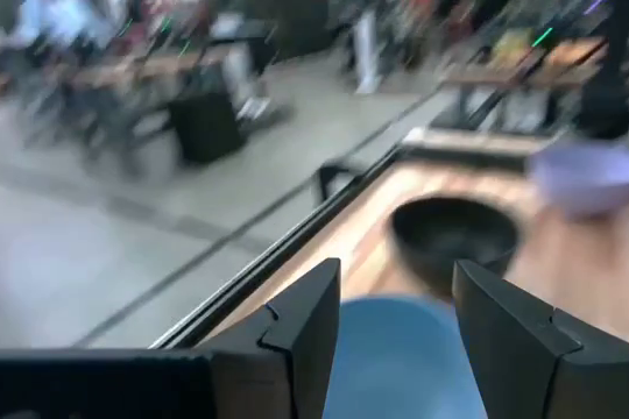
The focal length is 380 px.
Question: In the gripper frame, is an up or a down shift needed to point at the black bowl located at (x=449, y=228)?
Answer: down

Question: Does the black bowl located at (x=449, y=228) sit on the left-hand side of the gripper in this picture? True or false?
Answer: false

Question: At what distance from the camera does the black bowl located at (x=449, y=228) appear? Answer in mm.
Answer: 472 millimeters

